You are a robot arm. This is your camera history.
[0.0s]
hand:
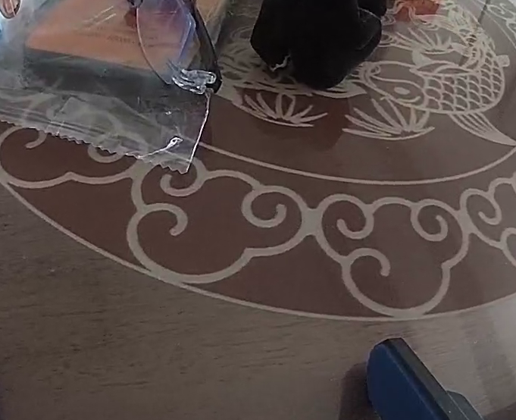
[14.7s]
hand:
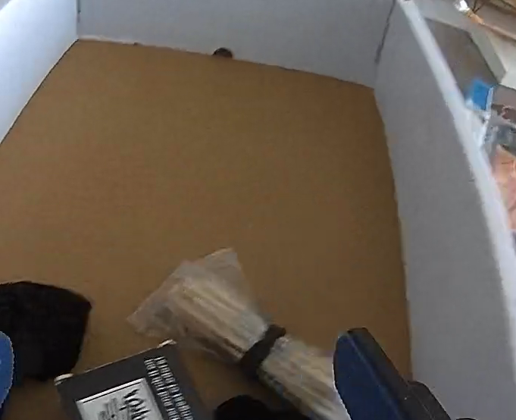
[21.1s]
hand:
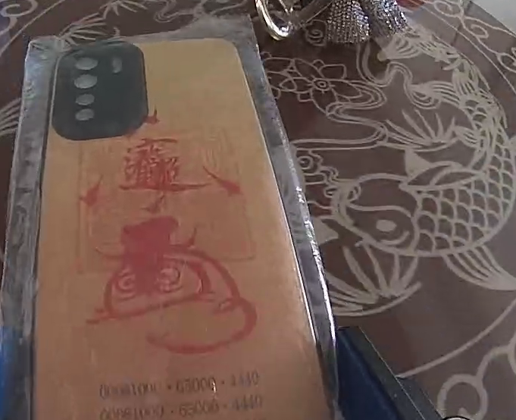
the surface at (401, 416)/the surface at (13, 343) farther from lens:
the surface at (13, 343)
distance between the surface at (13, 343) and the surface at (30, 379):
11mm
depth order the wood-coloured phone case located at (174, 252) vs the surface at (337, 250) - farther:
the surface at (337, 250)
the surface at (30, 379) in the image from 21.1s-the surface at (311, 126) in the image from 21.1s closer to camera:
the surface at (30, 379) in the image from 21.1s
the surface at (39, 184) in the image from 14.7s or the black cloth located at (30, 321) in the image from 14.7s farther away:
the surface at (39, 184) in the image from 14.7s
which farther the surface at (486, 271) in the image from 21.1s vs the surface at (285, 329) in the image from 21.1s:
the surface at (486, 271) in the image from 21.1s
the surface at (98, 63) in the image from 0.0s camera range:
163mm
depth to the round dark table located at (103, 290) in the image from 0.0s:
125mm
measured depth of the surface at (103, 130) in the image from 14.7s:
338mm
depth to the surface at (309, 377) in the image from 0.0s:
120mm
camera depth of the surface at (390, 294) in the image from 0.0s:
139mm
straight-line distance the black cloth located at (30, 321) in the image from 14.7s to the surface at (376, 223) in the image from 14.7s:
232mm
